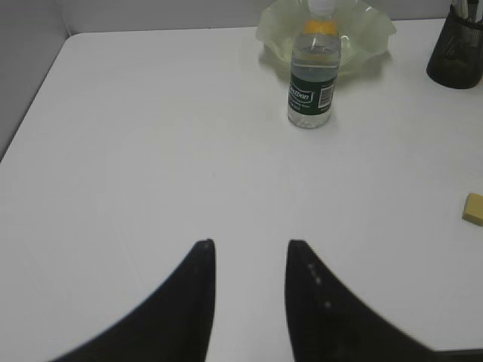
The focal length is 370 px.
side-to-side offset of the eraser from fingertips
(A) left 0.24m
(B) right 0.24m
(B) right 0.24m
Right or left: which way to slide the gripper toward the bottle?
(A) left
(B) right
(B) right
How far into the scene is the eraser, counting from the camera?
(A) 0.40m
(B) 0.18m
(A) 0.40m
